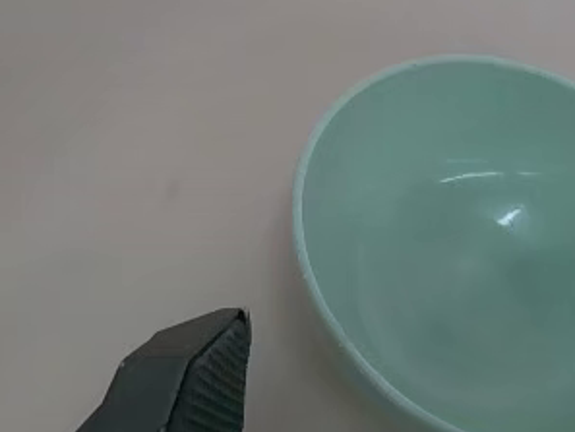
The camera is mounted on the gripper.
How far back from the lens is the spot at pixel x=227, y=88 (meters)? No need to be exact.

0.29

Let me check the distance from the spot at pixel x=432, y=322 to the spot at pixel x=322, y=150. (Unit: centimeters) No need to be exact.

7

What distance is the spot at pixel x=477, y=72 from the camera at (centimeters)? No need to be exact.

24

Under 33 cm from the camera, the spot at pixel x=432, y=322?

yes

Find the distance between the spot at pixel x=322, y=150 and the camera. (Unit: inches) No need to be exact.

9

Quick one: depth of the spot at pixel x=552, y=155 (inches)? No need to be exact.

10

